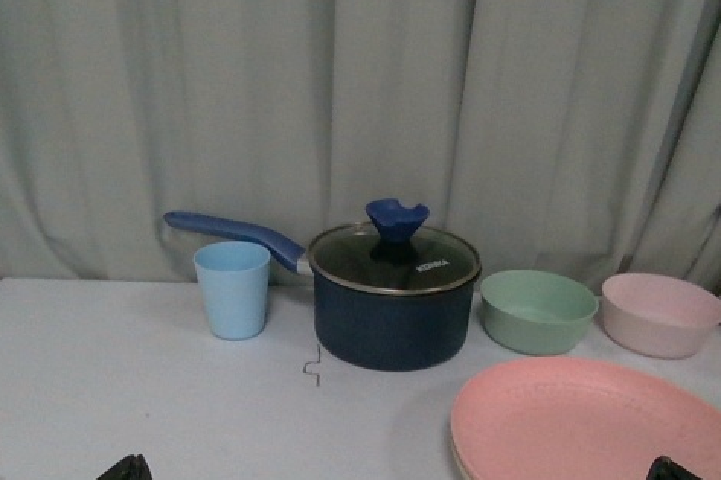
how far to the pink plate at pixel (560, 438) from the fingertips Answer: 43 centimetres from the fingertips.
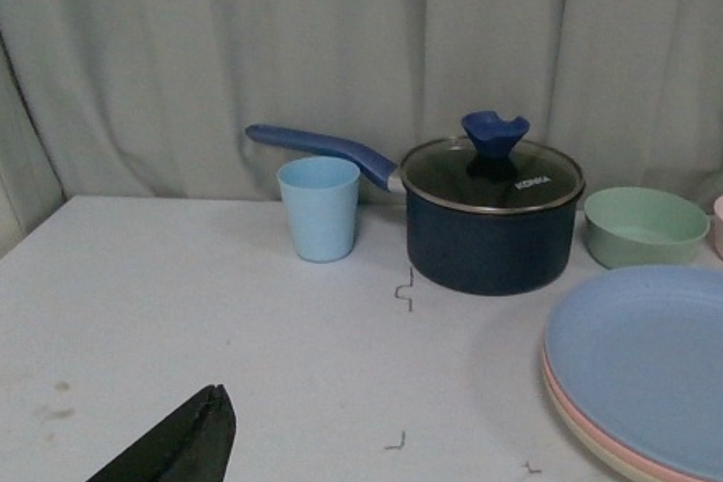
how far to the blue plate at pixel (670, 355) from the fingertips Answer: 44 centimetres from the fingertips.
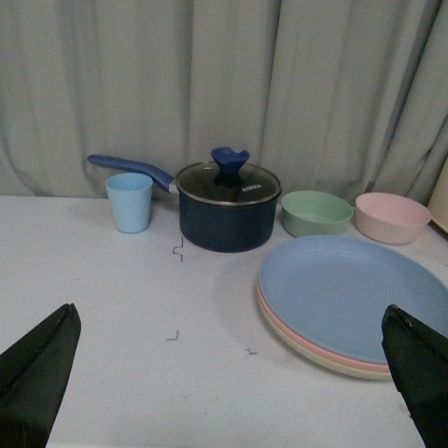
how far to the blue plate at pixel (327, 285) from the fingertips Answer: 44 centimetres from the fingertips.
